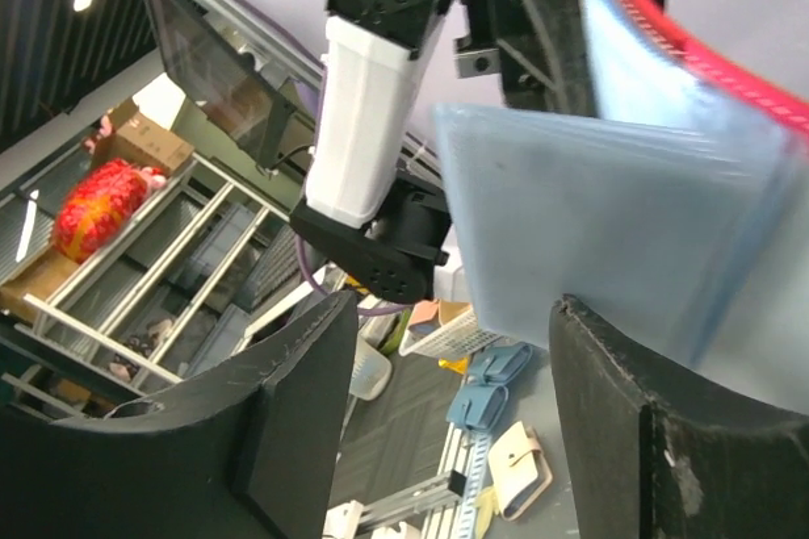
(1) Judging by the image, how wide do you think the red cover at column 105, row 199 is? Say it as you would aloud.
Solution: Thirty-seven centimetres
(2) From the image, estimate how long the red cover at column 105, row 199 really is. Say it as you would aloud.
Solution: Sixty-eight centimetres
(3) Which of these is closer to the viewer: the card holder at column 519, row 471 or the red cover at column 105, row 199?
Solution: The card holder
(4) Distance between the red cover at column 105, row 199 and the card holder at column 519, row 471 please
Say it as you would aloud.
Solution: Three hundred seventy-six centimetres
